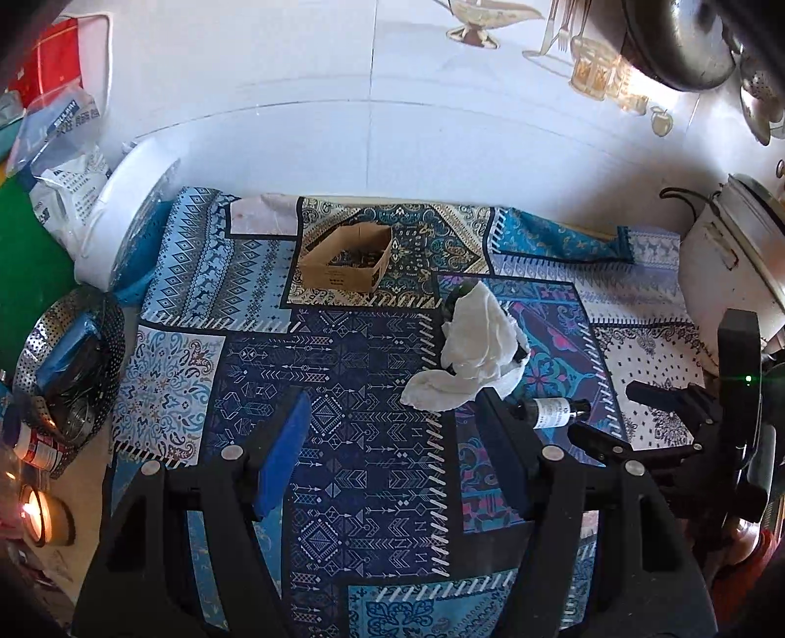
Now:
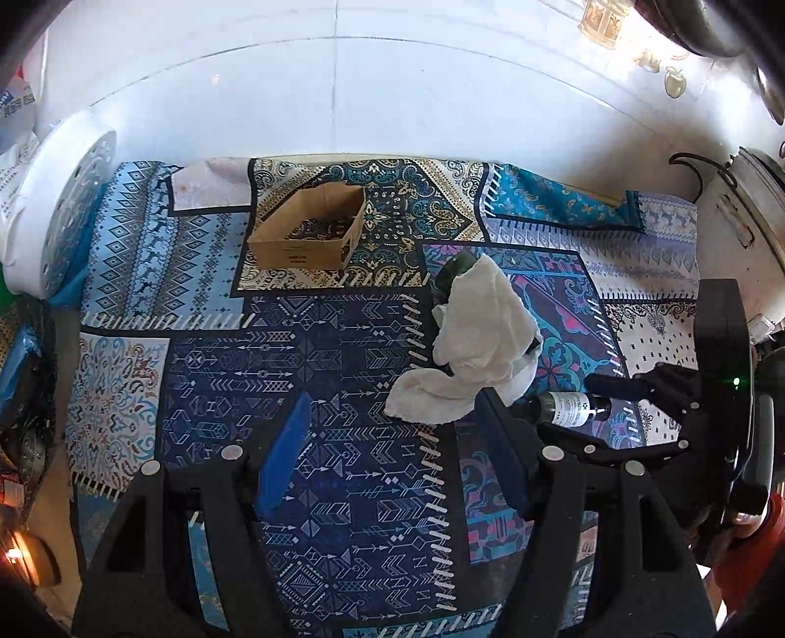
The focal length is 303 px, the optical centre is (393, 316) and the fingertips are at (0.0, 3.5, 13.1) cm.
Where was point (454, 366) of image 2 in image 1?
[456, 367]
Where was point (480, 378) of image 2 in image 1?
[474, 375]
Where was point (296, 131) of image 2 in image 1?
[334, 174]
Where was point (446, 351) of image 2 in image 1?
[448, 354]
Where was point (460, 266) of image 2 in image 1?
[463, 291]
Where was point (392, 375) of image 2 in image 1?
[408, 374]
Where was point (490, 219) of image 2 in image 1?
[496, 255]
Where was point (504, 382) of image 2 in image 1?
[493, 380]
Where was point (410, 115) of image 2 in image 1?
[430, 166]
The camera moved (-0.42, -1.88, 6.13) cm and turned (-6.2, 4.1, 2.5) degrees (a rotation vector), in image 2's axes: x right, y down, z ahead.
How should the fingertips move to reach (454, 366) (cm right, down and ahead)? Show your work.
Match in image 1: (456, 367)
Lens distortion: small
With the camera's turn undone = (456, 367) rotated by (6.2, -4.1, -2.5) degrees = (434, 331)
Parallax in y = 331 - 366 = -35 px
Pixels from centre = 331 - 316 = 15 px
Depth = (focal length * move down - pixels from centre * move ahead) / parallax = (303 * (-1.88) - 15 * 6.13) / (-35) = (-569.64 - 91.95) / (-35) = -661.59 / (-35) = 18.9 cm
Right of the camera = (x - centre x) * depth / focal length = (454 - 393) * 18.9 / 303 = 3.8 cm
Down from the camera = (y - centre y) * depth / focal length = (366 - 316) * 18.9 / 303 = 3.1 cm
From the fingertips = (right, down, depth) - fingertips = (3.8, 3.1, 18.9) - (0.0, 3.5, 13.1) = (3.8, -0.4, 5.8) cm
Would the fingertips close on that exact spot? no
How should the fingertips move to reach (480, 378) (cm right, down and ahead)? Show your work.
Match in image 1: (474, 375)
Lens distortion: small
With the camera's turn undone = (474, 375) rotated by (6.2, -4.1, -2.5) degrees = (452, 338)
Parallax in y = 338 - 378 = -40 px
Pixels from centre = 338 - 316 = 22 px
Depth = (focal length * move down - pixels from centre * move ahead) / parallax = (303 * (-1.88) - 22 * 6.13) / (-40) = (-569.64 - 134.86) / (-40) = -704.5 / (-40) = 17.6 cm
Right of the camera ≈ 5.3 cm
Down from the camera ≈ 3.7 cm
From the fingertips = (right, down, depth) - fingertips = (5.3, 3.7, 17.6) - (0.0, 3.5, 13.1) = (5.3, 0.2, 4.5) cm
Would the fingertips close on that exact spot? no
